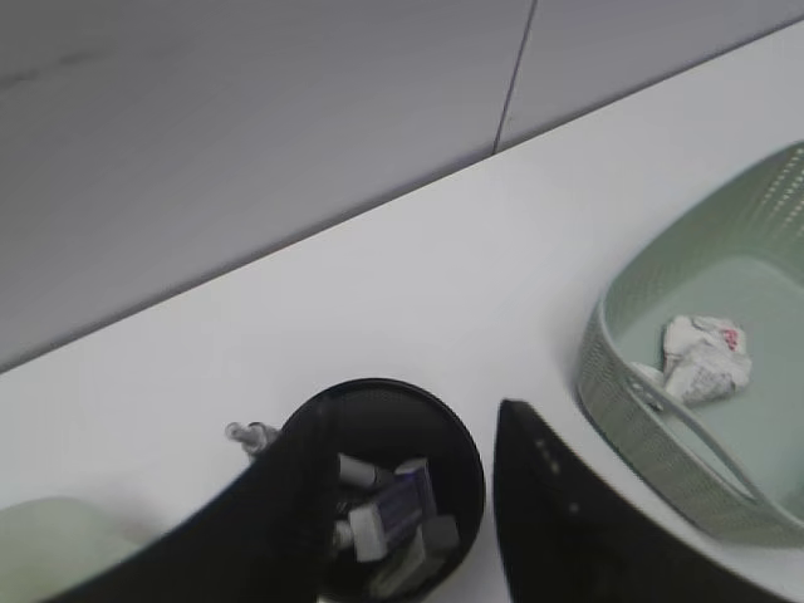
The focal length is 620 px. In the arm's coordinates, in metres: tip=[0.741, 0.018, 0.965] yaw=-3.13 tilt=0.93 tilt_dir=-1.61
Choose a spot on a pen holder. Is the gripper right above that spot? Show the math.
Pen holder: at (377, 484)
Spot straight below the gripper: (385, 541)
Offset right in the picture: about -0.004 m
Offset up in the picture: about 0.021 m
Picture right, in the arm's axes = (cos(yaw), sin(yaw)) = (cos(-3.13), sin(-3.13)) = (-1.000, -0.012)
Picture up, in the arm's axes = (-sin(yaw), cos(yaw)) = (0.012, -1.000)
Move = offset right * picture right + offset up * picture up = -0.004 * (-1.000, -0.012) + 0.021 * (0.012, -1.000) = (0.004, -0.021) m
Goal = tip + move = (0.741, 0.018) + (0.004, -0.021) = (0.745, -0.003) m
Distance to move = sqrt(0.004^2 + (-0.021)^2) = 0.021 m
Lined up (within 0.02 m)? 0.021 >= 0.02, so no
